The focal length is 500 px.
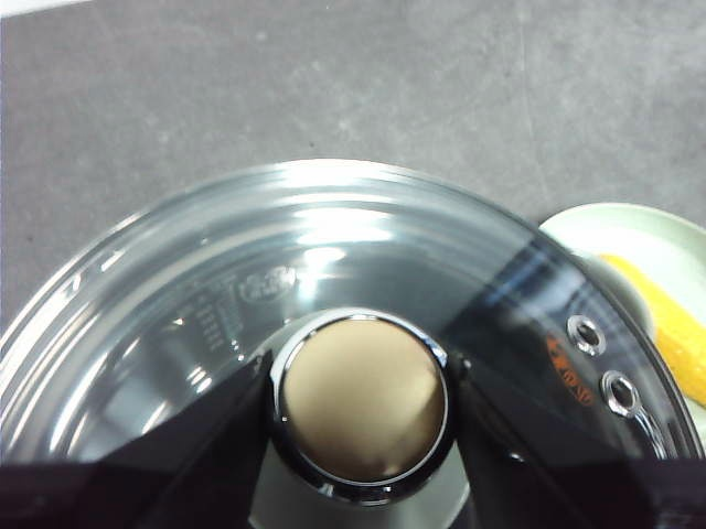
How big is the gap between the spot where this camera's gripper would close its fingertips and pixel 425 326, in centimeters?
6.8

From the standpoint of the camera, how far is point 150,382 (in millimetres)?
179

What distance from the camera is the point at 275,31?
0.525m

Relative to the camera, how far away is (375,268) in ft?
0.652

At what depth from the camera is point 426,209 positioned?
0.199m

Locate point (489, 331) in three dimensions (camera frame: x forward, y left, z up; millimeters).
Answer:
(191, -49, -25)

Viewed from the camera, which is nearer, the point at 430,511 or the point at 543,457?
the point at 543,457

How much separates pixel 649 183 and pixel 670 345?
0.181 metres

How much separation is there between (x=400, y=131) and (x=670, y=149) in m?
0.255

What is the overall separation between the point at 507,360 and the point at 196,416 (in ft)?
0.414

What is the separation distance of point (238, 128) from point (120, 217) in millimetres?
128

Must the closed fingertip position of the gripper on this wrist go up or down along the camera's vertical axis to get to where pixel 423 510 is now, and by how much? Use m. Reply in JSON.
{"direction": "down", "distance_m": 0.035}

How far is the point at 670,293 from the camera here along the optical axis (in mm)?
382

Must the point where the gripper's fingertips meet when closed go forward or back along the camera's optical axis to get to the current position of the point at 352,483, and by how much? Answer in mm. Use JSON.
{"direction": "back", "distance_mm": 23}

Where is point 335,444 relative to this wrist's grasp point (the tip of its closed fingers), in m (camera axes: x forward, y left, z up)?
(-0.022, 0.006, -0.013)

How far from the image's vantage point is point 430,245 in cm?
19.9

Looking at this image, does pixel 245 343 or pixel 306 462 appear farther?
pixel 245 343

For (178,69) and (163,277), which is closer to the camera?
(163,277)

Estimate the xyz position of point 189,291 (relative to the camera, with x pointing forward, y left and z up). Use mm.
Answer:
(185, 63, -10)

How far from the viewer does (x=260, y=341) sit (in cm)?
19.4

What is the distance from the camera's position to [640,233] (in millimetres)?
403

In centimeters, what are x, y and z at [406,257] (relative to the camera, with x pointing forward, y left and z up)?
(19.9, -1.8, 0.3)

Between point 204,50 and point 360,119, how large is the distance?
17.5 cm

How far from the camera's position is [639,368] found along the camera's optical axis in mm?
181

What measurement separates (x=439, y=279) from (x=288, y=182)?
7.0 cm

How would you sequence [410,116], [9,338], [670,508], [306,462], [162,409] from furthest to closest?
[410,116] → [162,409] → [9,338] → [306,462] → [670,508]

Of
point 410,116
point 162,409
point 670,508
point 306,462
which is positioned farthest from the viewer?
point 410,116
